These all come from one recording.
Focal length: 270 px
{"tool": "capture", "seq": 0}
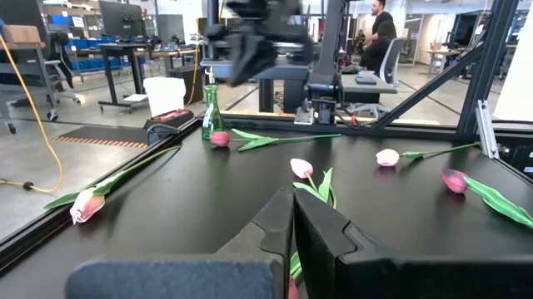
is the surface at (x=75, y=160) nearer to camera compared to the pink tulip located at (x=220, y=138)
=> no
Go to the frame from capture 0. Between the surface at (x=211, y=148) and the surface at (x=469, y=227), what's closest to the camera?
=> the surface at (x=469, y=227)
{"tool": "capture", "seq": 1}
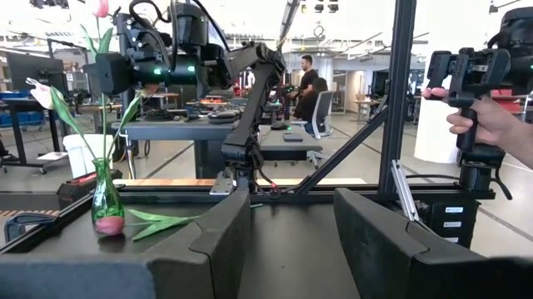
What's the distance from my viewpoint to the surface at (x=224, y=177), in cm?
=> 76.4 centimeters
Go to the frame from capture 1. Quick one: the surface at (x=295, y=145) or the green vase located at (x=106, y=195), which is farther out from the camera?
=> the surface at (x=295, y=145)
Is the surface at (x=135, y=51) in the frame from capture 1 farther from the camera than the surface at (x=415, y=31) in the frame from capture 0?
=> no
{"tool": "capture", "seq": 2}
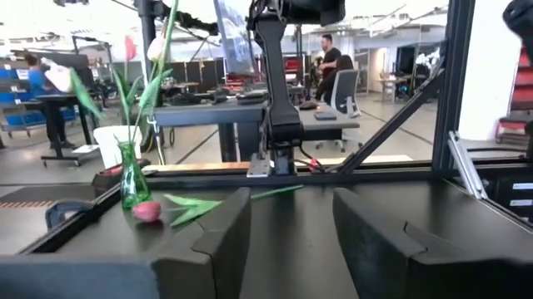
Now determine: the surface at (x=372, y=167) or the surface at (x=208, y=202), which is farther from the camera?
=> the surface at (x=372, y=167)
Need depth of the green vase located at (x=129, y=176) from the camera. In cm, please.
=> 53.7 centimeters
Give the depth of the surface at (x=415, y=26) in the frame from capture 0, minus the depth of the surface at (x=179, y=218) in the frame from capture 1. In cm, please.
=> 418.1 centimeters
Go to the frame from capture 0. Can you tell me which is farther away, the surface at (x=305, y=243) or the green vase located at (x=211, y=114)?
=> the green vase located at (x=211, y=114)
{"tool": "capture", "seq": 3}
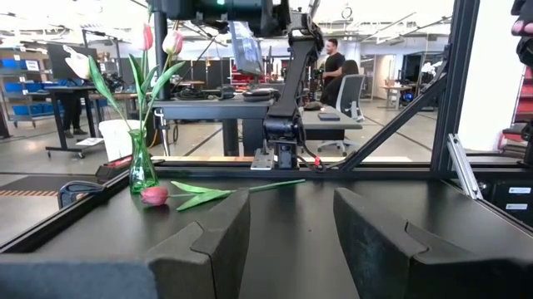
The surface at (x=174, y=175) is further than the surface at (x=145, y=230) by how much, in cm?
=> 22.0 centimeters
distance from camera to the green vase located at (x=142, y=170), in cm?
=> 56.0 centimeters
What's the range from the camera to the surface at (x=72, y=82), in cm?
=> 345.7 centimeters
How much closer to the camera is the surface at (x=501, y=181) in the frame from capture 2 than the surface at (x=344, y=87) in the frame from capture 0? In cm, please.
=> 48.3 centimeters
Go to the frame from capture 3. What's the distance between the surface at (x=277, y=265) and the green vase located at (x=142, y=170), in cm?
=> 36.8 centimeters
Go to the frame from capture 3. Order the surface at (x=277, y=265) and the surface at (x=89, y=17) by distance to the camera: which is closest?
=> the surface at (x=277, y=265)
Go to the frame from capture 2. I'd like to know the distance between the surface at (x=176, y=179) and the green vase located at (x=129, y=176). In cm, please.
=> 11.2 centimeters
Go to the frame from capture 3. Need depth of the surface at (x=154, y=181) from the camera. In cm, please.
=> 57.4 centimeters
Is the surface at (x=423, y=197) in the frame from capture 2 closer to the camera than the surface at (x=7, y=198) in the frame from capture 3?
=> yes
